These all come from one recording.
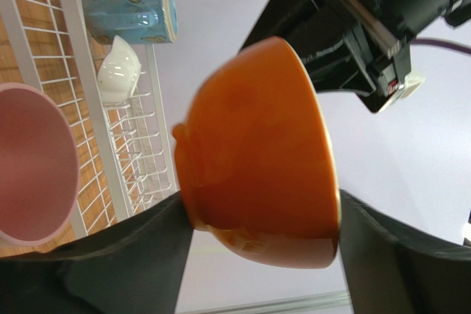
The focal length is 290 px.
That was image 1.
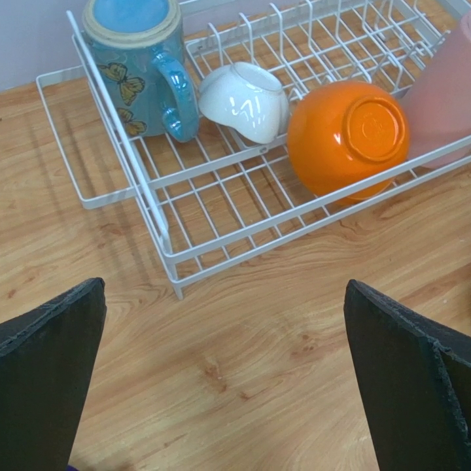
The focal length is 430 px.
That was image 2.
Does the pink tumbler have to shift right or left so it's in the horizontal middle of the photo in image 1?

right

